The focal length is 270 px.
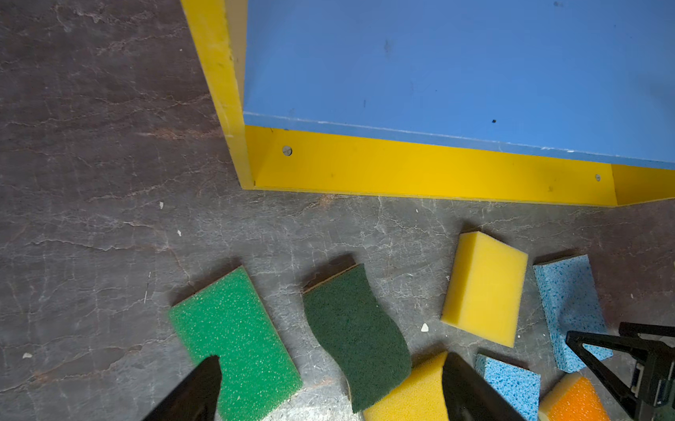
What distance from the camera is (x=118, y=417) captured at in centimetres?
20.9

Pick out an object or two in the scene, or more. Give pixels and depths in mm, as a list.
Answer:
- dark green wavy-edged sponge (354, 335): 244 mm
- bright green sponge (238, 347): 222 mm

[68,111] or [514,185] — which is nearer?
[68,111]

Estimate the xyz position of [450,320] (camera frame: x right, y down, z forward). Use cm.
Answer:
(11.8, 10.8, 28.1)

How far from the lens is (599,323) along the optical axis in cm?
33.8

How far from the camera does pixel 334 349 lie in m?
0.240

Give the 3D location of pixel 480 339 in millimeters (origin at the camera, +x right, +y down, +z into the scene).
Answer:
(163, 139, 306)

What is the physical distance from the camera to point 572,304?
33.2cm

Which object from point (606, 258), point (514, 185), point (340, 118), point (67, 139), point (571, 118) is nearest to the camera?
point (340, 118)

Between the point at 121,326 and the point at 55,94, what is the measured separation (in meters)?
0.202

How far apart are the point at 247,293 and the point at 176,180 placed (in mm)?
121

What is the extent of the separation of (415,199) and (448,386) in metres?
0.239

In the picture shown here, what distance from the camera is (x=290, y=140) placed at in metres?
0.272

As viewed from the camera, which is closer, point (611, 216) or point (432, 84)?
point (432, 84)

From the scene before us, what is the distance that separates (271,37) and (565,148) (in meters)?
0.197

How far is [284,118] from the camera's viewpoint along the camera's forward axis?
0.448 feet

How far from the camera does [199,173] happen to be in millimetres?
256

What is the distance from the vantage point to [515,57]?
7.28 inches
